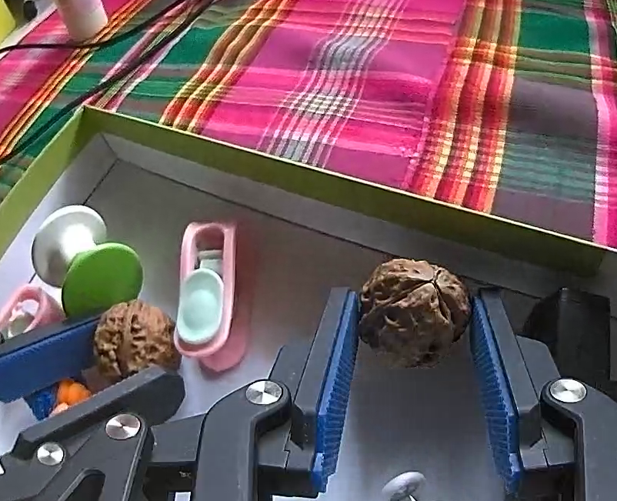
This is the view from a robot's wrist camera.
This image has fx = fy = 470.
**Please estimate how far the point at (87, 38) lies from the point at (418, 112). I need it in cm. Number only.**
26.2

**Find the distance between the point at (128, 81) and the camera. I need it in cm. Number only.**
24.9

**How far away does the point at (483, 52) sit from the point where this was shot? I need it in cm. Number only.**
19.4

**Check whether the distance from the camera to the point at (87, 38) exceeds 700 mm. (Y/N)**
N

